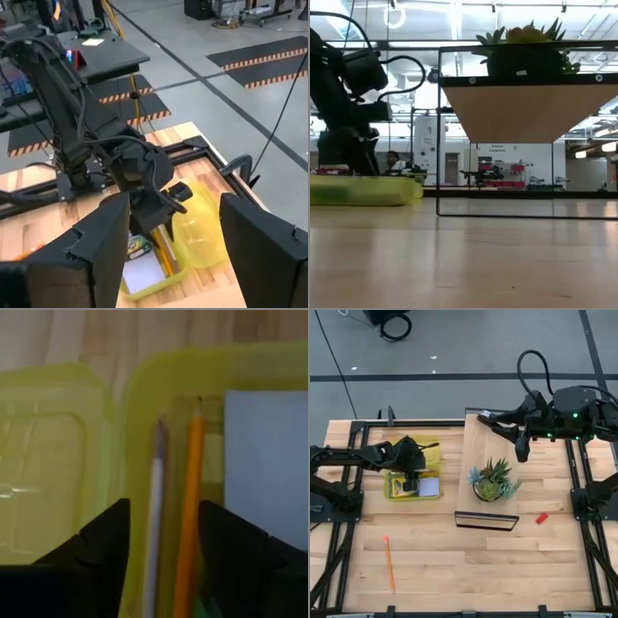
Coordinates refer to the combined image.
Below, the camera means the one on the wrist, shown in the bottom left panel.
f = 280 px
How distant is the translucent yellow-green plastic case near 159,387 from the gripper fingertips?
It's 79 millimetres.
